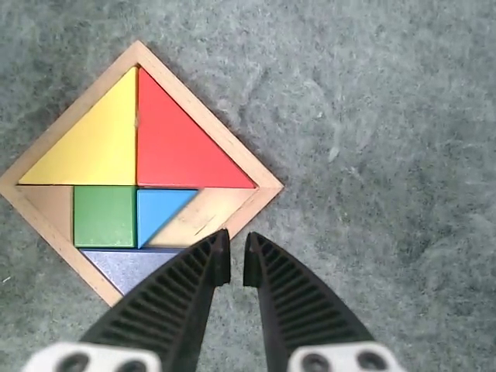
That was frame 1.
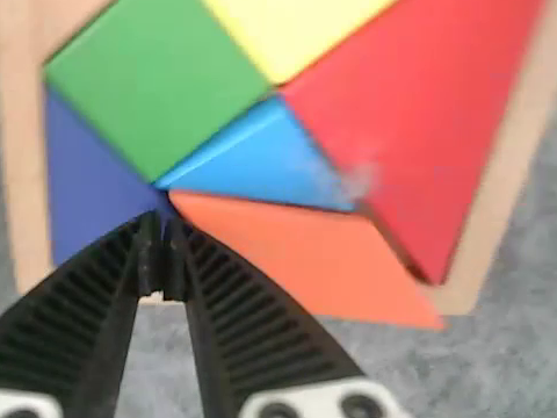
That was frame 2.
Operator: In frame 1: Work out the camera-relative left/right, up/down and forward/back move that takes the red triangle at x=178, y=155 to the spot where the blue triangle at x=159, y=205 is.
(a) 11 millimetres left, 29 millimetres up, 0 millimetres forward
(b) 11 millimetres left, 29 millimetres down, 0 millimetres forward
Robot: b
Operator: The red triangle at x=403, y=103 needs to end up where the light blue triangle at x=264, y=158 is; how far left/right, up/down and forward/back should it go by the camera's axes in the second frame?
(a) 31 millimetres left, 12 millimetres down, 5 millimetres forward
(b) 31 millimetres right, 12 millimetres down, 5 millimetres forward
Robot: a
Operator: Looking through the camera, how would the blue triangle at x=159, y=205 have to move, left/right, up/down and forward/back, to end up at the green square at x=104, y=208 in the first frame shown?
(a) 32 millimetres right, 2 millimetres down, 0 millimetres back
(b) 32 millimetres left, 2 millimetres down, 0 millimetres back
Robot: b
